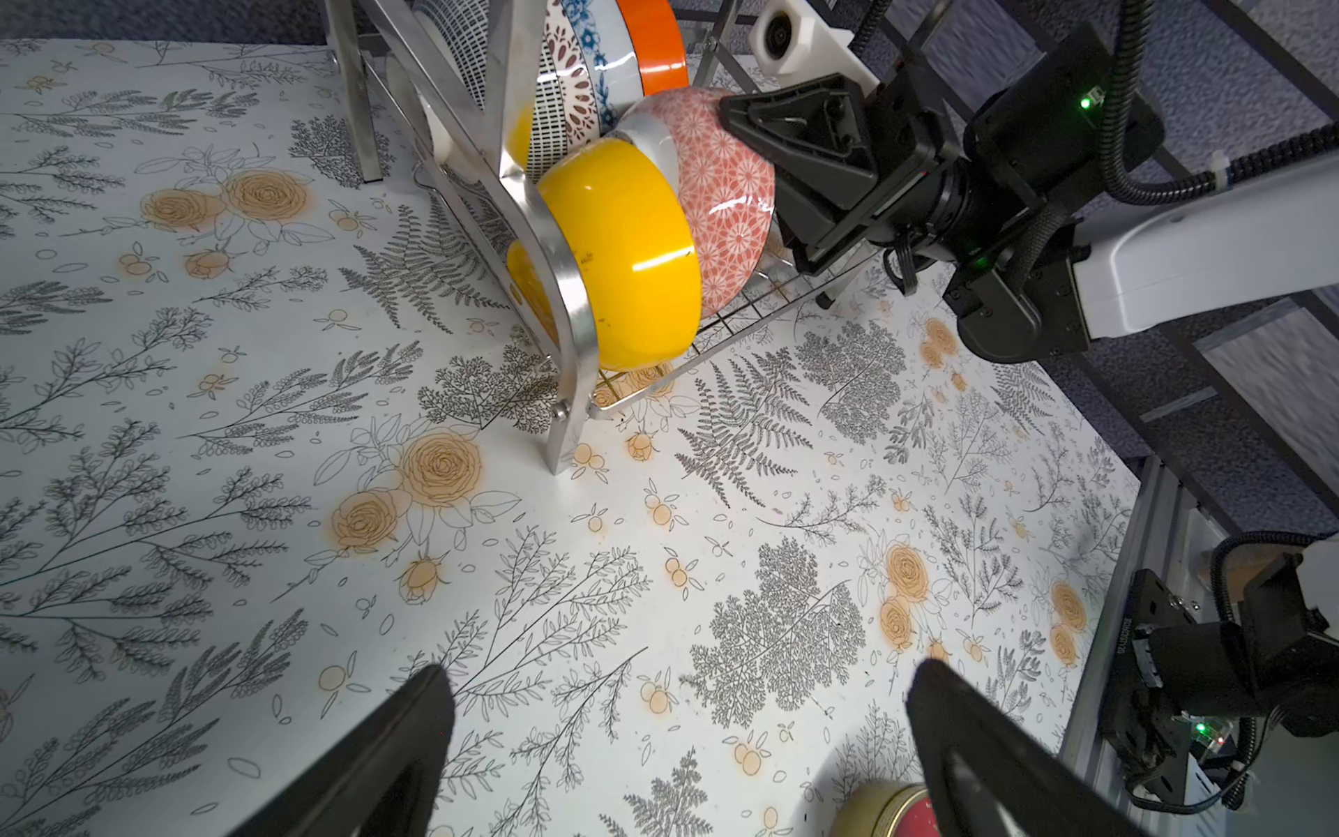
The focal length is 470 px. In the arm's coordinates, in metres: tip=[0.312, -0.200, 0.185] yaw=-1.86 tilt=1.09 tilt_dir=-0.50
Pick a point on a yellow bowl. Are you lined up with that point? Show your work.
Yellow bowl: pixel (607, 193)
Spot straight below the gripper: (548, 718)
Error right in the picture ≈ -0.022 m (as if seen from straight overhead; perspective puts the point's pixel right of the landing spot)
Error up in the picture ≈ 0.180 m
Picture right, in the arm's axes = (cos(yaw), sin(yaw)) = (cos(-1.86), sin(-1.86)) = (-0.285, -0.958)
Picture up, in the arm's axes = (-sin(yaw), cos(yaw)) = (0.958, -0.285)
Move = error right * picture right + error up * picture up = -0.022 * (-0.285, -0.958) + 0.180 * (0.958, -0.285) = (0.179, -0.030) m
Goal = tip + move = (0.312, -0.200) + (0.179, -0.030) = (0.491, -0.230) m
Length of the move = sqrt(0.179^2 + (-0.030)^2) = 0.181 m
Lined up (within 0.02 m)? 0.181 >= 0.02, so no
